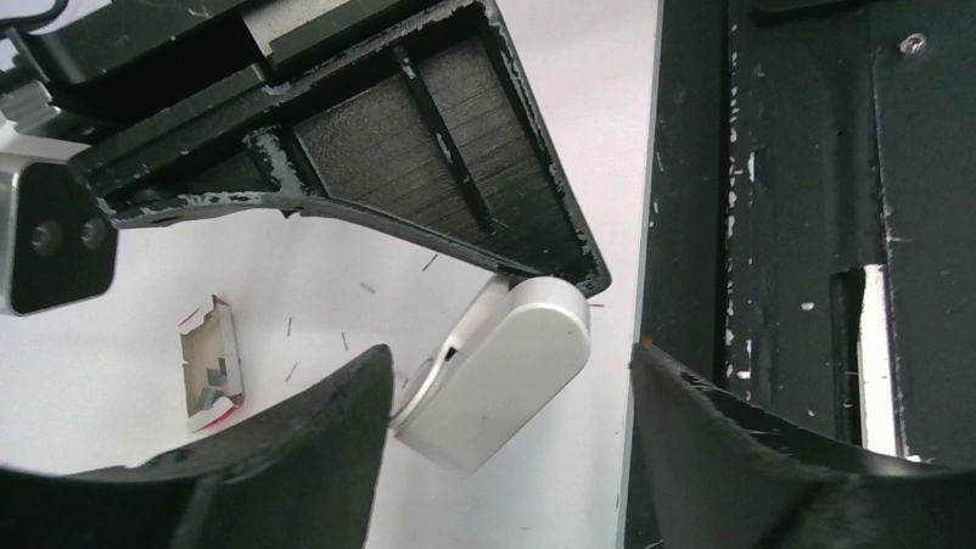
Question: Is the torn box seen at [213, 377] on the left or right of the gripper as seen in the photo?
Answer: Left.

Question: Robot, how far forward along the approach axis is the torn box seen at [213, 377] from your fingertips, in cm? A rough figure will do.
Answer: 9 cm.

